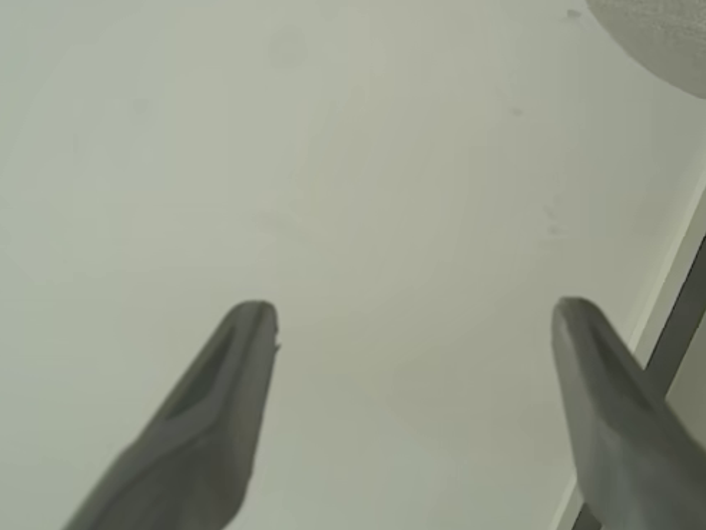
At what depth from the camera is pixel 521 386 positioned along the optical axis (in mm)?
739

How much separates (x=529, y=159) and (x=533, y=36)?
0.11 metres

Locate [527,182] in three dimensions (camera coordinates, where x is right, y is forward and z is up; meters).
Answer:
(0.162, 0.629, 0.076)

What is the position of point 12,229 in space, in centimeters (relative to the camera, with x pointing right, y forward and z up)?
(-29.4, 63.6, 3.1)

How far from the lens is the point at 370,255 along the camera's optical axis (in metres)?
0.66

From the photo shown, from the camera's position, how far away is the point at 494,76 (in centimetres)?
58.3

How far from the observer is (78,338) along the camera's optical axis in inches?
27.14

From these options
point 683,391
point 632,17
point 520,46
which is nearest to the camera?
point 632,17

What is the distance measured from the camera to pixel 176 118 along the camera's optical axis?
1.948ft

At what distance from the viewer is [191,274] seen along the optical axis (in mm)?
662

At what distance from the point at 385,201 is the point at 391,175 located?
0.084 ft

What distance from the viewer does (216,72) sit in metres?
0.58

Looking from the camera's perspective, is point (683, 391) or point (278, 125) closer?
point (278, 125)

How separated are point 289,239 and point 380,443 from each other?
0.26 m

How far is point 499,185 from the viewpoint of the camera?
0.63 m

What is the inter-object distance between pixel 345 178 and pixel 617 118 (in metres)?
0.25

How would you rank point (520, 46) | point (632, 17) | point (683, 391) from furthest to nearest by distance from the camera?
1. point (683, 391)
2. point (520, 46)
3. point (632, 17)

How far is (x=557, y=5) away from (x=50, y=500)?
714mm

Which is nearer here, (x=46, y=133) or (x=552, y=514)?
(x=46, y=133)

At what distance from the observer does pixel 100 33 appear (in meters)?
0.56

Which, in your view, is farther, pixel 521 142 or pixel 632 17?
pixel 521 142

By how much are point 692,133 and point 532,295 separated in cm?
21.9

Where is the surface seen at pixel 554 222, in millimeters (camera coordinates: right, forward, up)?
(194, 649, 40)
